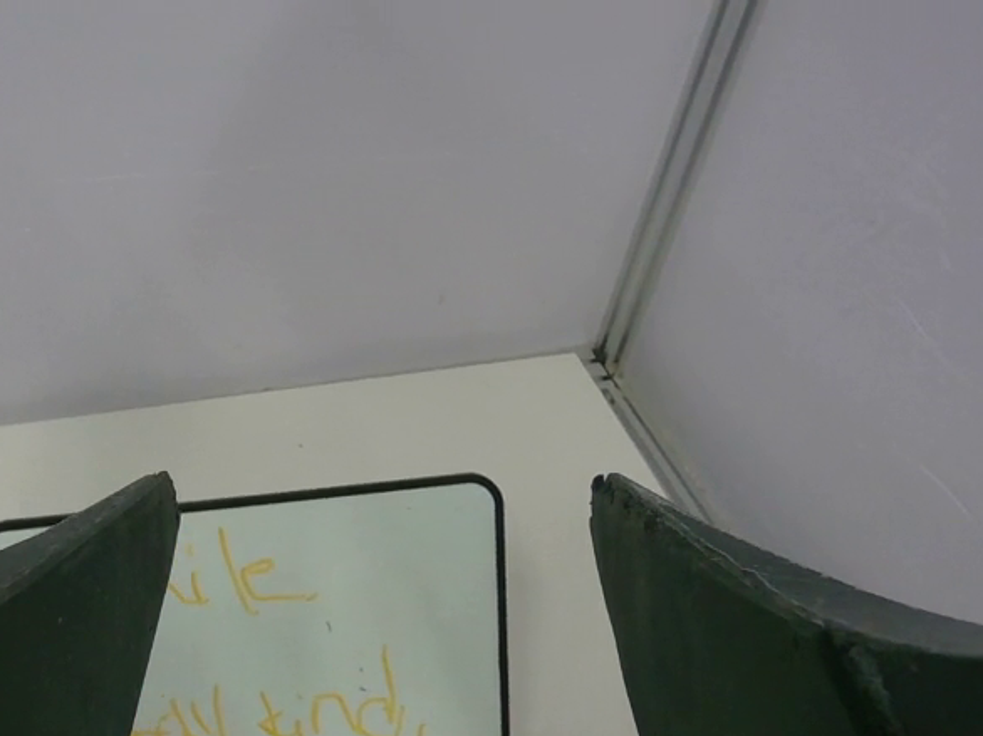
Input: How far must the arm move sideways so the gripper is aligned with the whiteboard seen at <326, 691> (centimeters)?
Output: 3.6cm to the left, approximately.
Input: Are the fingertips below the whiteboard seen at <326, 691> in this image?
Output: No.
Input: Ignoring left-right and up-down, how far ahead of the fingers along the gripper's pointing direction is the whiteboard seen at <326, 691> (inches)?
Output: Around 2.4in to go.
